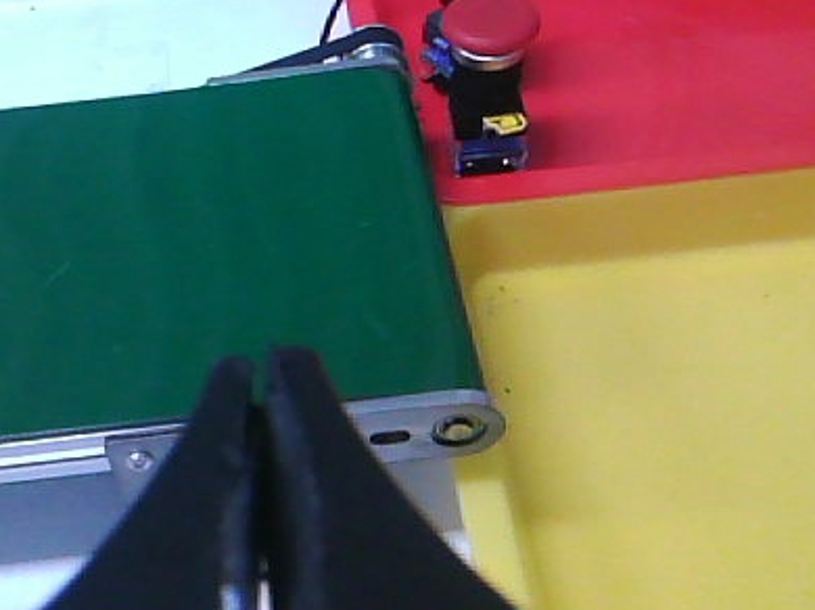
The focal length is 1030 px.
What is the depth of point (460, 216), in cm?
39.4
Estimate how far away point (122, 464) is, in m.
0.303
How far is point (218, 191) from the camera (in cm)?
36.1
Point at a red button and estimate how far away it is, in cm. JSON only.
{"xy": [487, 21], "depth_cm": 40.1}
